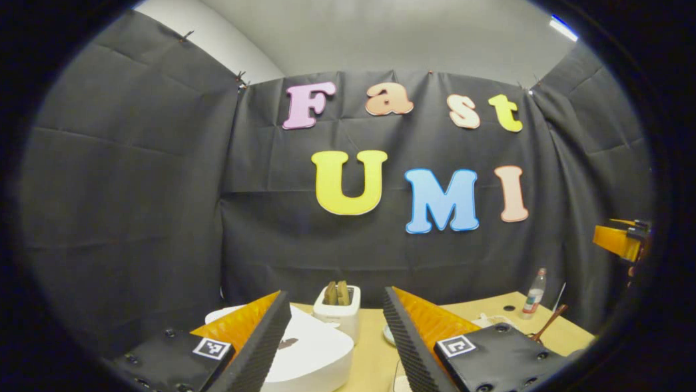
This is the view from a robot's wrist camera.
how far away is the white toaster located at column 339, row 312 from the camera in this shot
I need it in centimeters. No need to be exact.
It's about 52 centimeters away.
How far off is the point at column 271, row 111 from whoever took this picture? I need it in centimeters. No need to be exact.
I'd say 114 centimeters.
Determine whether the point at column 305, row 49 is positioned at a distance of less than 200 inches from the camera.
Yes
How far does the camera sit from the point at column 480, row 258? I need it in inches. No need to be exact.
It's roughly 32 inches from the lens.
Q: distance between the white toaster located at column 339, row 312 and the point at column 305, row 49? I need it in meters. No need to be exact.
Around 3.20 meters.
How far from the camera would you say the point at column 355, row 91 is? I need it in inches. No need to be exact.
That's 43 inches.
